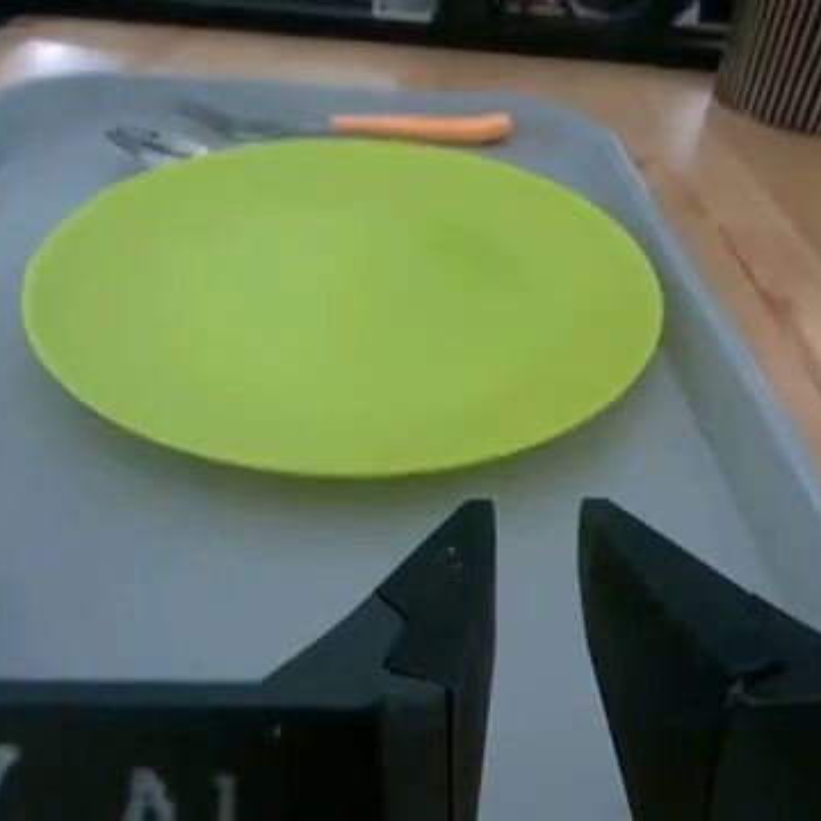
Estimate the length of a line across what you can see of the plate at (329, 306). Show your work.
True size ≈ 23.4 cm
Edges: (23, 307), (662, 307)
Size in pixels = 662 − 23 = 639 px
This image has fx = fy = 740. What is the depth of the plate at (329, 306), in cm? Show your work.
Distance = focal length × true size / size in pixels = 740 × 23.4 / 639 = 27.1 cm
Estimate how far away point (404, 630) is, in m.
0.067
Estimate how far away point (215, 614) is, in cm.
19.7
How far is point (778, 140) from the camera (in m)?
0.505
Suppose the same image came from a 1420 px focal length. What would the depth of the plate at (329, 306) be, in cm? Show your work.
Distance = focal length × true size / size in pixels = 1420 × 23.4 / 639 = 52.0 cm
